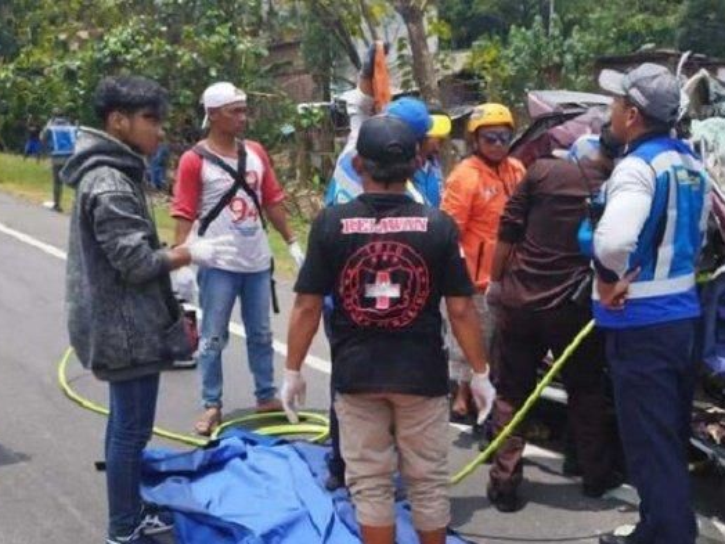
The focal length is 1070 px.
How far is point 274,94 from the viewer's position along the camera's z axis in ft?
68.7

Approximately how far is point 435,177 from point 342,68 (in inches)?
908

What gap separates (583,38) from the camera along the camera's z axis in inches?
1128

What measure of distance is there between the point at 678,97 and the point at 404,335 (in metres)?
1.40

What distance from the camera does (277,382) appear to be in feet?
22.9

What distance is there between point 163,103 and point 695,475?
3139 mm

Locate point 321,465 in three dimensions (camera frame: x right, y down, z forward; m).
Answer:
(-0.19, 0.91, 5.05)

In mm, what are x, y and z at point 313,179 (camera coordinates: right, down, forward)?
(-858, -1621, 18727)

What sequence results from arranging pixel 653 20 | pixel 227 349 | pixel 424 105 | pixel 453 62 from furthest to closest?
1. pixel 653 20
2. pixel 453 62
3. pixel 227 349
4. pixel 424 105

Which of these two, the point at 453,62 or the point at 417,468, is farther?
the point at 453,62

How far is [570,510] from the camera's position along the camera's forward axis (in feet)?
16.3

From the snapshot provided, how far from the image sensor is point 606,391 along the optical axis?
5.06 meters

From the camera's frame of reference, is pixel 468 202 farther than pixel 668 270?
Yes

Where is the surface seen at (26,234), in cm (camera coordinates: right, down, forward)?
(-451, -50, 1454)

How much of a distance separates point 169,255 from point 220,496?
1176mm

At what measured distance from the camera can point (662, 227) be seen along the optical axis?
3.98 meters

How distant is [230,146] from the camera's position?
19.4 ft

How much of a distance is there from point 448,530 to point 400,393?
1088 millimetres

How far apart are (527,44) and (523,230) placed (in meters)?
21.1

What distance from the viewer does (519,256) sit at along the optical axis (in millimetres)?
5060

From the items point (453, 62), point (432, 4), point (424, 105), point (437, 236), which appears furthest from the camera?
point (453, 62)

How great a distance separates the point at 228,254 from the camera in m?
4.32

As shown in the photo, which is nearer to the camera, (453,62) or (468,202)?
(468,202)
